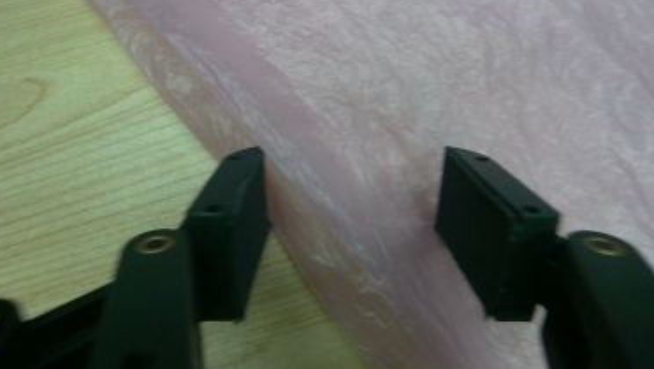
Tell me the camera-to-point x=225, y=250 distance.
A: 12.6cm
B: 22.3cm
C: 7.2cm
C
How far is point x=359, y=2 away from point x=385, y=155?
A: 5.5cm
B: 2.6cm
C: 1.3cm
A
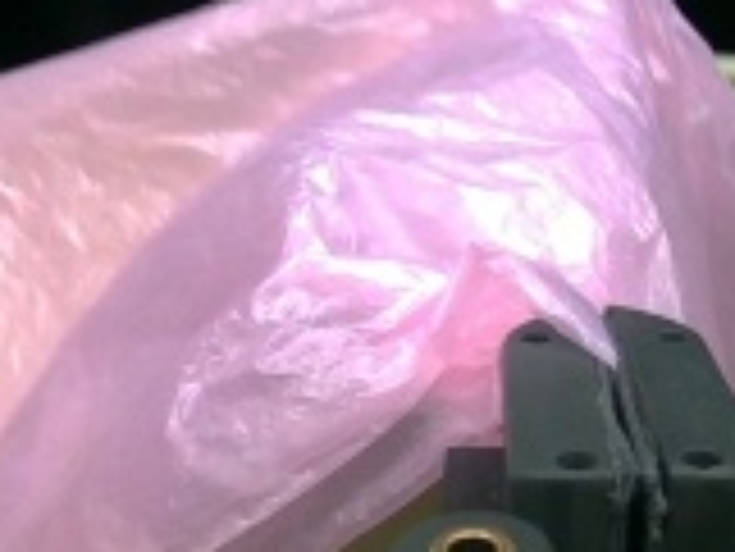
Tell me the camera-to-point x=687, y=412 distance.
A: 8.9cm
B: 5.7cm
A
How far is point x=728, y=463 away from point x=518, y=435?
1.9cm
